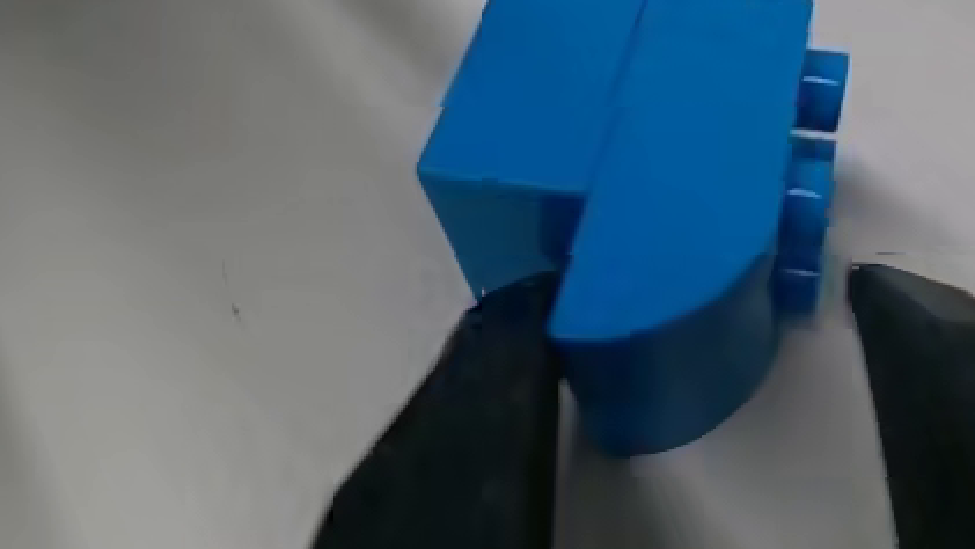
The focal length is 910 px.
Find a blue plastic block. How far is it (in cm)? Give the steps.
Position in the image: (617, 147)
Endpoints: (442, 112), (822, 273)
Span in pixels = sqrt((822 - 442)^2 + (273 - 112)^2) = 413 px
Physical span ≈ 4.6 cm
Depth = focal length * physical span / span in pixels = 910 * 4.6 / 413 = 10.1 cm
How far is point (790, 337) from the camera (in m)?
0.109
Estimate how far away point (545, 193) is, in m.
0.091
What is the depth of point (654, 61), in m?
0.099
